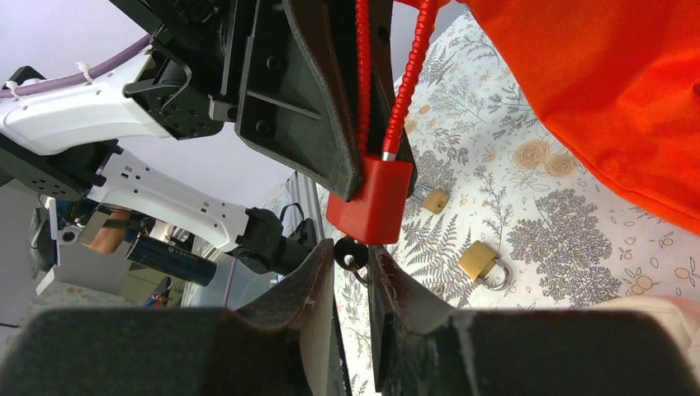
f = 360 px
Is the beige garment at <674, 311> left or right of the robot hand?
Right.
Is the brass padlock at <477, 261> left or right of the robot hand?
Right.
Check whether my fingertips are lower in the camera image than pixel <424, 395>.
No.
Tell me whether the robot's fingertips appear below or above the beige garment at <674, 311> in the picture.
Above.
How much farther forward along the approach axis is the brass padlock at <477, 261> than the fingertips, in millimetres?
114 mm.
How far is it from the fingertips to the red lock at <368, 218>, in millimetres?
27 mm.
